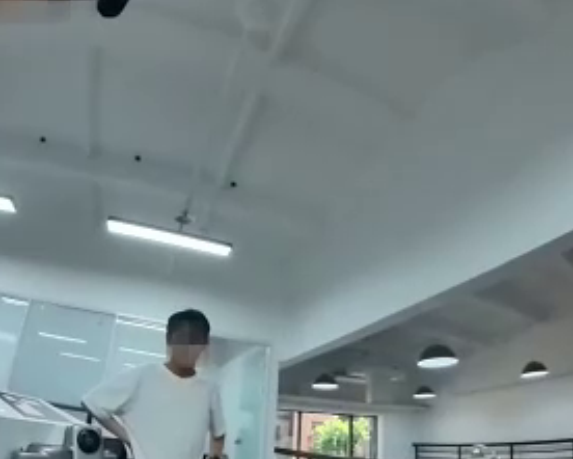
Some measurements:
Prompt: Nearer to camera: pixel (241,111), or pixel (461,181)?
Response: pixel (461,181)

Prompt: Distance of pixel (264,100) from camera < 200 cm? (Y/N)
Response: N

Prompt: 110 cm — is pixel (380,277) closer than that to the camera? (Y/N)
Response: N

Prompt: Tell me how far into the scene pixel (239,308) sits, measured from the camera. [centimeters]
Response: 399 cm

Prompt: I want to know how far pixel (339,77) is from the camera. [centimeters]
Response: 259 cm

